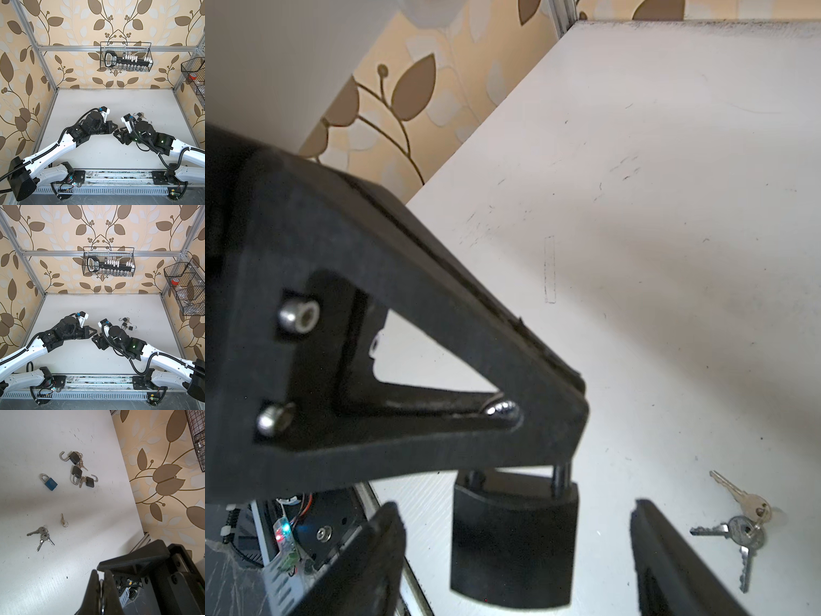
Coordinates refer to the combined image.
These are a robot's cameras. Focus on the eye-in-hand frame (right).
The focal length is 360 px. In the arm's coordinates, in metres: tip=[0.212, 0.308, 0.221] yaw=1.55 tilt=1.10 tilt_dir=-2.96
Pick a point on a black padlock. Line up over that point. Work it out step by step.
Black padlock: pixel (513, 542)
Where the gripper would land: (513, 520)
Error right in the picture: about 0.003 m
Error up in the picture: about -0.005 m
Picture right, in the arm's axes = (cos(yaw), sin(yaw)) = (cos(1.55), sin(1.55)) = (0.021, 1.000)
Picture up, in the arm's axes = (-sin(yaw), cos(yaw)) = (-1.000, 0.021)
Move = error right * picture right + error up * picture up = 0.003 * (0.021, 1.000) + (-0.005) * (-1.000, 0.021) = (0.005, 0.003) m
Target = tip + move = (0.212, 0.308) + (0.005, 0.003) = (0.217, 0.311) m
Distance to move = sqrt(0.005^2 + 0.003^2) = 0.006 m
Already lined up (within 0.02 m)? 0.006 < 0.02, so yes
